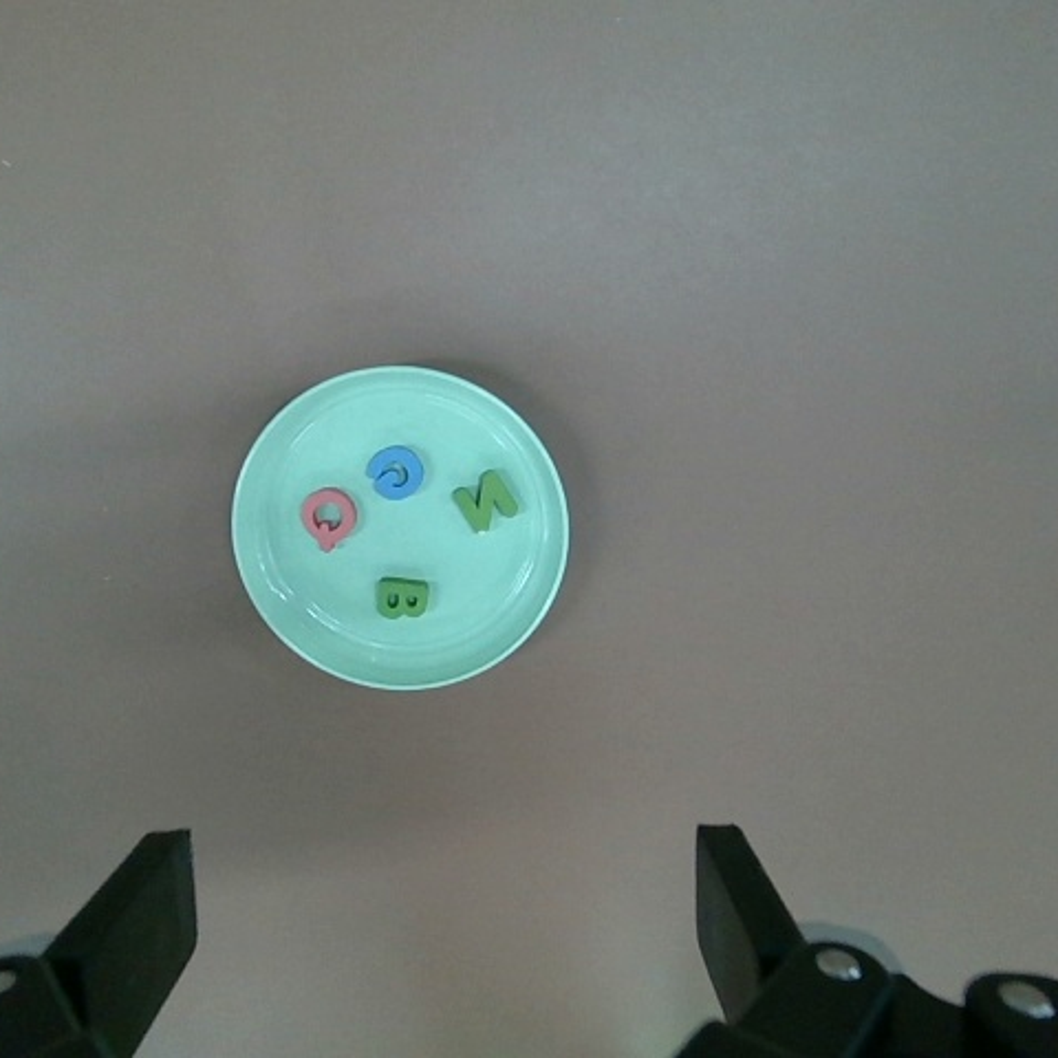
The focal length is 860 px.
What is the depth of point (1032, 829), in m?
0.585
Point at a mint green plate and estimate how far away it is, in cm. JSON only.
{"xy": [492, 583], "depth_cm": 53.1}
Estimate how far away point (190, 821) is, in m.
0.584
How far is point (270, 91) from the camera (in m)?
0.461
